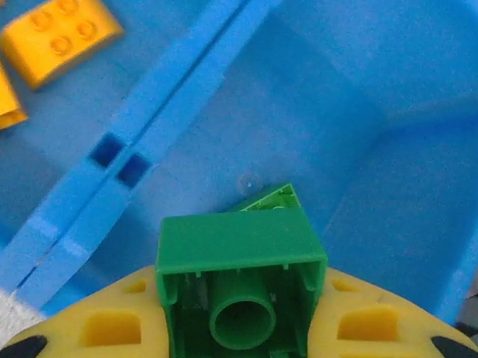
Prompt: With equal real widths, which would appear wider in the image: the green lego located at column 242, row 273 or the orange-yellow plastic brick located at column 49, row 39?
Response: the green lego

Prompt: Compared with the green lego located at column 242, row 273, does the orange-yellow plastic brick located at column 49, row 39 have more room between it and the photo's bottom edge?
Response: yes

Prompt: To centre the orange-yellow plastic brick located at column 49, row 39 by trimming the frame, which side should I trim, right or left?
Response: right

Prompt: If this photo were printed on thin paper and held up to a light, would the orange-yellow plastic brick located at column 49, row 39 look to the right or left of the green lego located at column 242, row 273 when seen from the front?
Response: left

